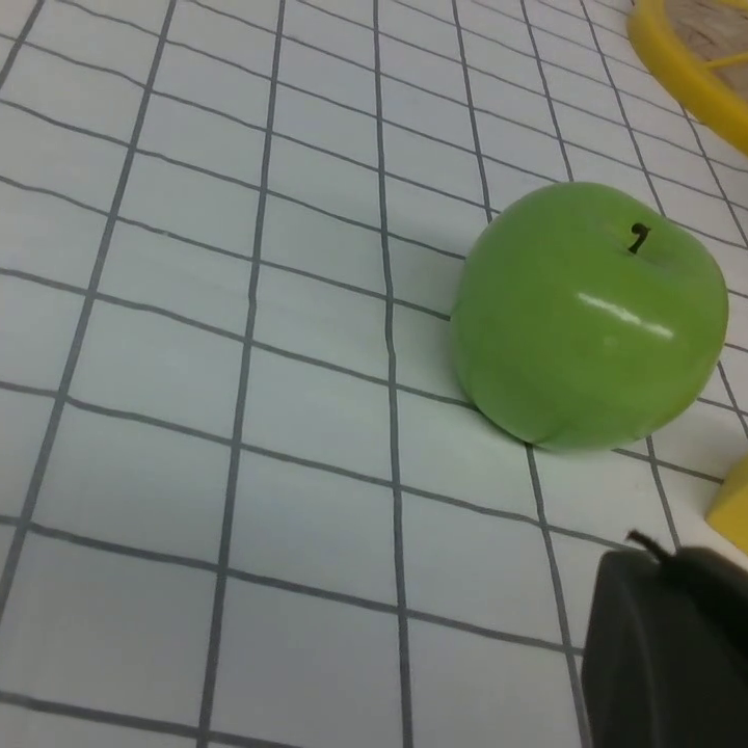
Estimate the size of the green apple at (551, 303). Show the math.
True size ≈ 7.6 cm
Opposite edges: (471, 252), (697, 395)
Size in the image = √((697 − 471)² + (395 − 252)²) = 267 px
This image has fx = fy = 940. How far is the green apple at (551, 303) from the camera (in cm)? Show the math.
Distance = focal length × true size / size in the image = 940 × 7.6 / 267 = 26.8 cm
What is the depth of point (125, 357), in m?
0.258
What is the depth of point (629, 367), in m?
0.256
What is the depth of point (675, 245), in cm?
27.0
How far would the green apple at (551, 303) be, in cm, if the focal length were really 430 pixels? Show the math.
Distance = focal length × true size / size in the image = 430 × 7.6 / 267 = 12.2 cm
